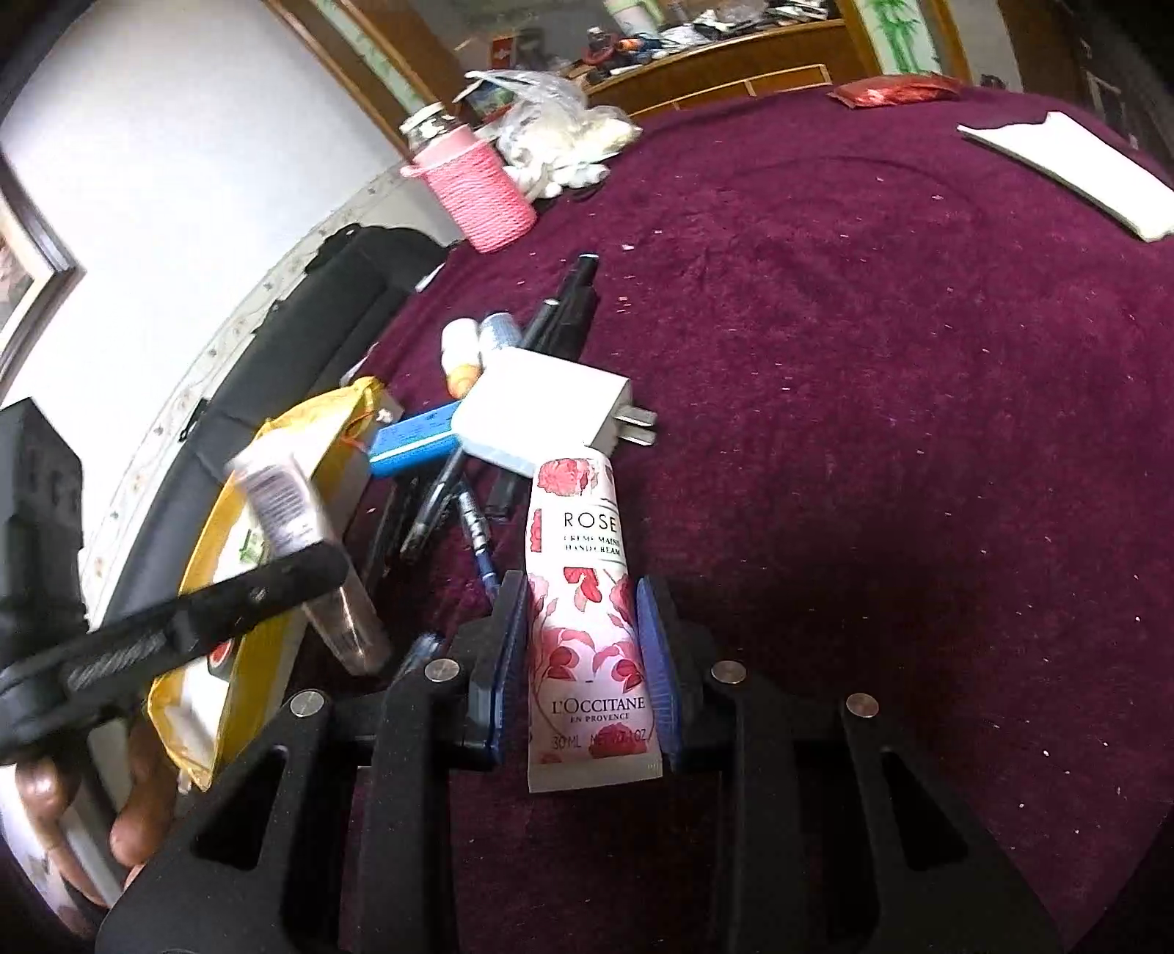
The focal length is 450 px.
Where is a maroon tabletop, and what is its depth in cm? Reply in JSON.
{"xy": [882, 476], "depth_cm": 11.5}
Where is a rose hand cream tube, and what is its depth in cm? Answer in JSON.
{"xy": [587, 624], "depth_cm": 10.7}
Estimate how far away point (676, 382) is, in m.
0.183
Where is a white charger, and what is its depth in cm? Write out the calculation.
Position in the image: (544, 420)
Edge pixels: (465, 396), (648, 445)
Apparent span = √((648 - 465)² + (445 - 396)²) = 189 px
Real span ≈ 7.3 cm
Depth = focal length · real span / apparent span = 450 · 7.3 / 189 = 17.4 cm
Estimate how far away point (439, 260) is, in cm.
134.5
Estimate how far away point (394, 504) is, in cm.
22.1
